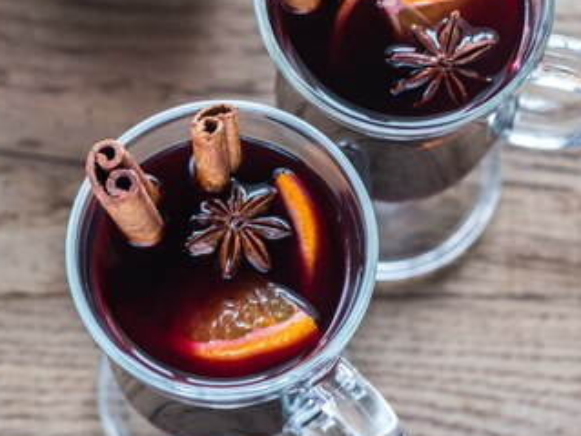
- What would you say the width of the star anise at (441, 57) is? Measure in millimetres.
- Maybe 32 millimetres.
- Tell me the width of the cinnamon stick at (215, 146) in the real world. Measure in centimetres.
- About 1.2 centimetres across.
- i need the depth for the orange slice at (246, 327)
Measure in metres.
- Roughly 0.673 metres from the viewpoint.
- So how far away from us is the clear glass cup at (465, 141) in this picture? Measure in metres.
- The clear glass cup at (465, 141) sits about 0.714 metres away.
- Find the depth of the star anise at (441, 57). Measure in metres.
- Depth: 0.699 metres.
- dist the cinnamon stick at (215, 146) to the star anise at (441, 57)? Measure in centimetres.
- About 7.3 centimetres.
